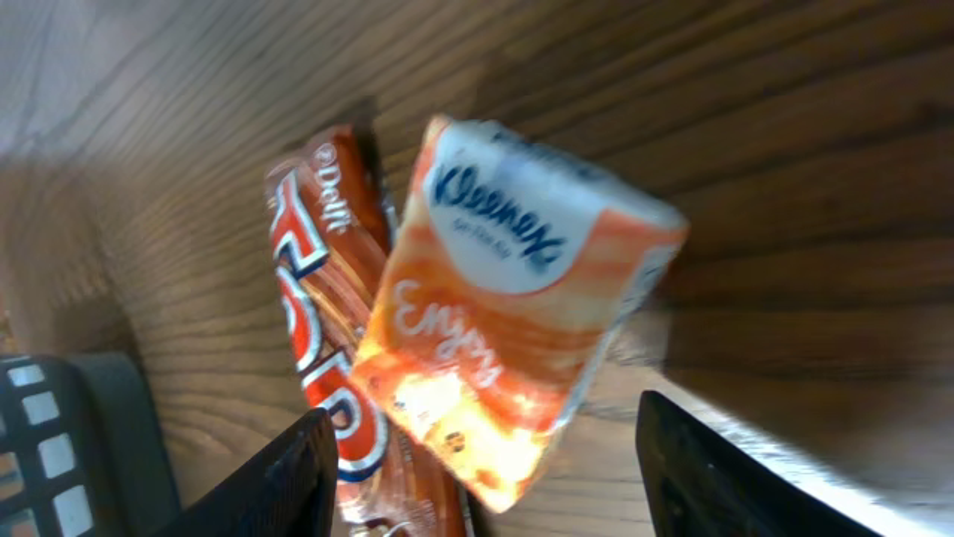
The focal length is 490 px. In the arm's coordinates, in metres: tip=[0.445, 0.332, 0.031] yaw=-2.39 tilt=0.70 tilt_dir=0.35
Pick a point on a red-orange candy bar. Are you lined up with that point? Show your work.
Red-orange candy bar: at (322, 322)
Going straight down, the gripper lands at: (497, 427)
Offset right in the image ≈ -0.061 m
Offset up in the image ≈ 0.011 m
Image right, in the arm's axes = (cos(yaw), sin(yaw)) = (cos(-2.39), sin(-2.39)) = (-0.731, -0.683)
Image up, in the arm's axes = (-sin(yaw), cos(yaw)) = (0.683, -0.731)
Move = offset right × image right + offset up × image up = -0.061 × (-0.731, -0.683) + 0.011 × (0.683, -0.731) = (0.052, 0.034) m
Goal = tip + move = (0.445, 0.332) + (0.052, 0.034) = (0.497, 0.366) m
Distance to move = √(0.052² + 0.034²) = 0.062 m
Lined up (within 0.02 m)? 0.062 ≥ 0.02, so no
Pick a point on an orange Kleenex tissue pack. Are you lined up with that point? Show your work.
Orange Kleenex tissue pack: at (507, 328)
Going straight down, the gripper lands at: (497, 427)
Offset right in the image ≈ 0.003 m
Offset up in the image ≈ 0.023 m
Image right, in the arm's axes = (cos(yaw), sin(yaw)) = (cos(-2.39), sin(-2.39)) = (-0.731, -0.683)
Image up, in the arm's axes = (-sin(yaw), cos(yaw)) = (0.683, -0.731)
Move = offset right × image right + offset up × image up = 0.003 × (-0.731, -0.683) + 0.023 × (0.683, -0.731) = (0.014, -0.019) m
Goal = tip + move = (0.445, 0.332) + (0.014, -0.019) = (0.459, 0.313) m
Distance to move = √(0.014² + (-0.019)²) = 0.024 m
Lined up (within 0.02 m)? 0.024 ≥ 0.02, so no
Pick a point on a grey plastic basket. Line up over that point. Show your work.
Grey plastic basket: at (61, 433)
Going straight down, the gripper lands at: (497, 427)
Offset right in the image ≈ -0.281 m
Offset up in the image ≈ -0.088 m
Image right, in the arm's axes = (cos(yaw), sin(yaw)) = (cos(-2.39), sin(-2.39)) = (-0.731, -0.683)
Image up, in the arm's axes = (-sin(yaw), cos(yaw)) = (0.683, -0.731)
Move = offset right × image right + offset up × image up = -0.281 × (-0.731, -0.683) + (-0.088) × (0.683, -0.731) = (0.145, 0.256) m
Goal = tip + move = (0.445, 0.332) + (0.145, 0.256) = (0.590, 0.588) m
Distance to move = √(0.145² + 0.256²) = 0.294 m
Lined up to begin with (within 0.02 m)? 0.294 ≥ 0.02, so no
